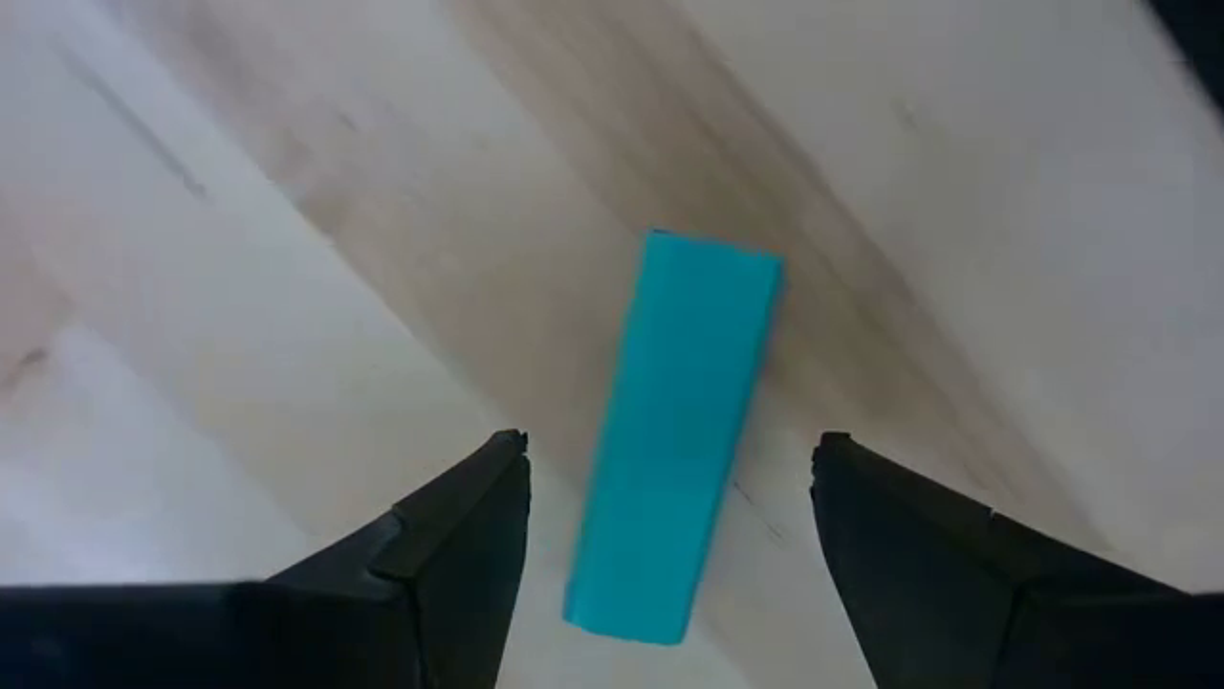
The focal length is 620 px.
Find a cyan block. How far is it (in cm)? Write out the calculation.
Pixel: (681, 431)
Opposite edges: (627, 641), (716, 241)
Size in pixels = √((716 - 627)² + (641 - 241)²) = 410 px
Physical size ≈ 7.5 cm
Depth = focal length · physical size / size in pixels = 620 · 7.5 / 410 = 11.3 cm
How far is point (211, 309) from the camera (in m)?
0.118
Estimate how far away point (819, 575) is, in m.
0.132
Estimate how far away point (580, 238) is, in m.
0.118
